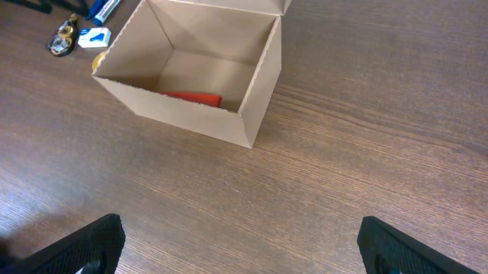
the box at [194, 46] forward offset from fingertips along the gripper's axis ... 35.5 centimetres
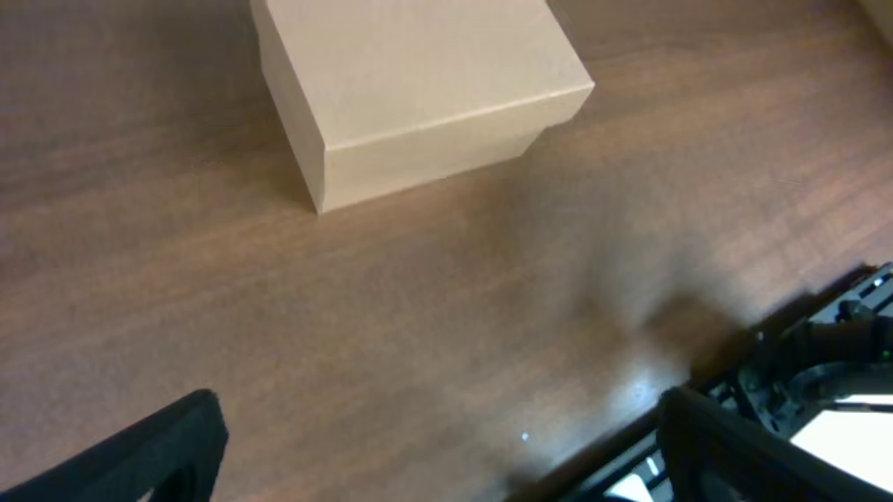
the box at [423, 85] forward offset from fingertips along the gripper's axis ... 22.7 centimetres
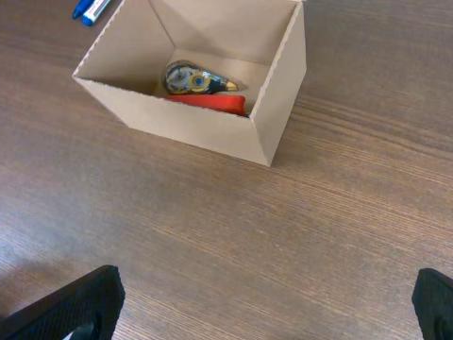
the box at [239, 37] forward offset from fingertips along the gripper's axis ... 31.8 centimetres
